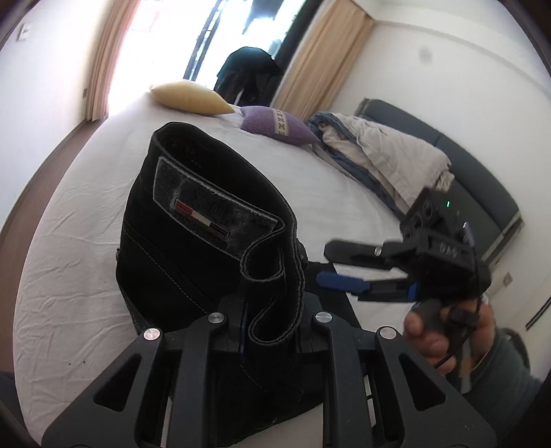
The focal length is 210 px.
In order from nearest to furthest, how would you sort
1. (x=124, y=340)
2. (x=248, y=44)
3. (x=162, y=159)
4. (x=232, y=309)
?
(x=232, y=309)
(x=162, y=159)
(x=124, y=340)
(x=248, y=44)

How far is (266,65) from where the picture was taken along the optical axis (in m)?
1.986

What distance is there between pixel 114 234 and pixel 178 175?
0.826ft

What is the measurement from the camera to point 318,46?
2349mm

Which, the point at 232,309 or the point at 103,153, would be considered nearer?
the point at 232,309

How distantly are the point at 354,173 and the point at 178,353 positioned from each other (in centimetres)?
125.0

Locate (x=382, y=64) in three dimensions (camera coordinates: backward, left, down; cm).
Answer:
(-209.1, -157.2, -227.6)

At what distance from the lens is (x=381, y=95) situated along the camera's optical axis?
7.305ft

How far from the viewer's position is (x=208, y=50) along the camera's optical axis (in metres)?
2.220

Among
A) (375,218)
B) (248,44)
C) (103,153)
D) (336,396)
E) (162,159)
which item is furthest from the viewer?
(248,44)

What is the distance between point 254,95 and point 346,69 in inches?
69.58

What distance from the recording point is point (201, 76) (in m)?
2.474

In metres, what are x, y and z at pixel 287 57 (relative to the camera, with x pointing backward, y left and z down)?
(-2.730, -0.261, -2.761)

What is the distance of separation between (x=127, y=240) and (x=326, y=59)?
3.706 m

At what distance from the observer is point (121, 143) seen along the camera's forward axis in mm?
461

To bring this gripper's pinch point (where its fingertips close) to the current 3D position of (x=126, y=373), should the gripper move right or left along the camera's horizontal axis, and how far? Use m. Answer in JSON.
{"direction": "left", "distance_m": 0.047}

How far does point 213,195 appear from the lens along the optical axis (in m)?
0.119

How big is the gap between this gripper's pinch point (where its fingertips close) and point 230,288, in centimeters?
3.1

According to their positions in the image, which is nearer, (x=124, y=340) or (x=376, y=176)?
(x=124, y=340)

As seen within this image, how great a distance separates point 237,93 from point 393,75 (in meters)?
2.067

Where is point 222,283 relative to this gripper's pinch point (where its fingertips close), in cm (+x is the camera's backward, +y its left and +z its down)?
(-1.1, 3.3, 0.6)

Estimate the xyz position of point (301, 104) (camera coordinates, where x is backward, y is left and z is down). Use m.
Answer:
(-3.130, -0.492, -2.000)

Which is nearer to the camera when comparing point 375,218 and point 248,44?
point 375,218

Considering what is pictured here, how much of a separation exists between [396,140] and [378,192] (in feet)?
1.093

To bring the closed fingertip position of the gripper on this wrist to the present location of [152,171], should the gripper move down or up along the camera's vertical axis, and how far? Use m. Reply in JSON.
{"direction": "up", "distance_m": 0.071}

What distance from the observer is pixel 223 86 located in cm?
206.9

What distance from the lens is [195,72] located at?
231.4cm
